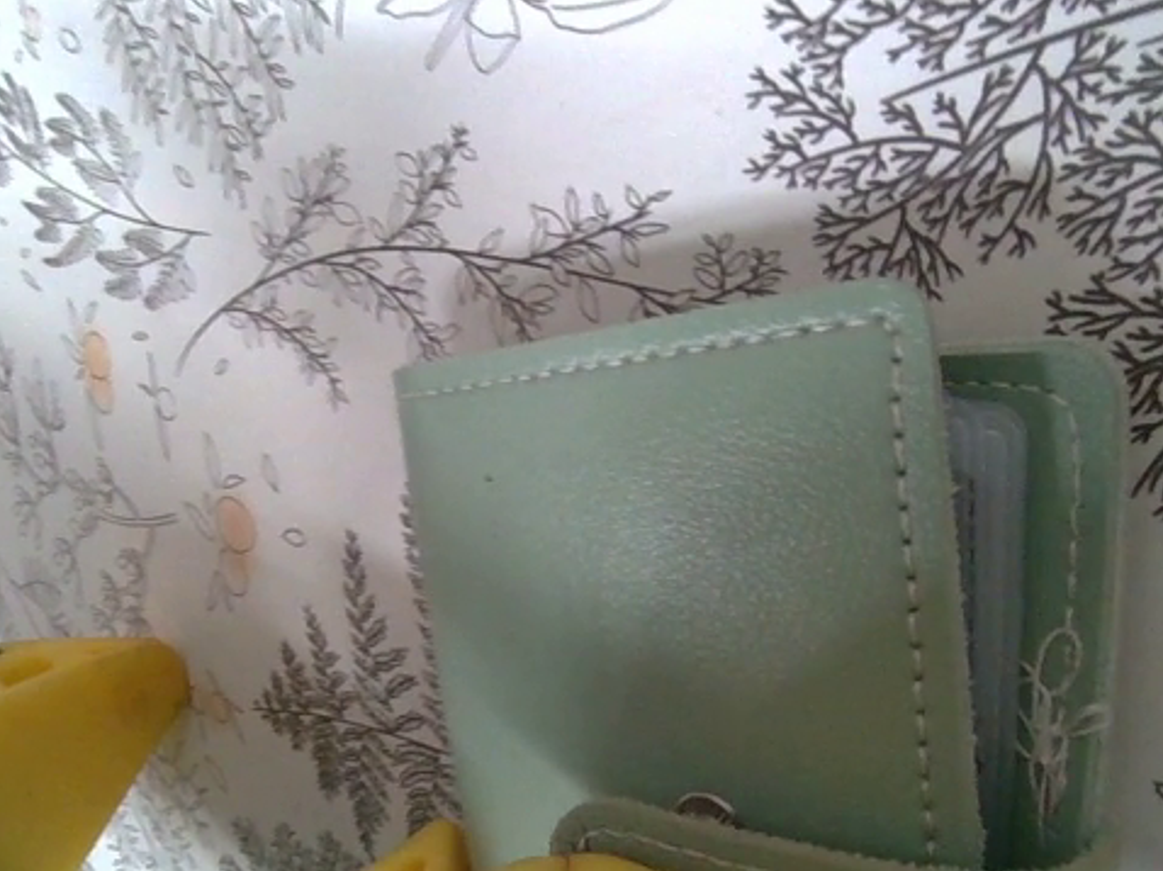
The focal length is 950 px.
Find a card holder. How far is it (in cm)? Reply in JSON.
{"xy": [687, 526], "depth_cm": 9.0}
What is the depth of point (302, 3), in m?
0.138
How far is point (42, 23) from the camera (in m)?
0.190
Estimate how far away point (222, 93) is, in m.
0.155
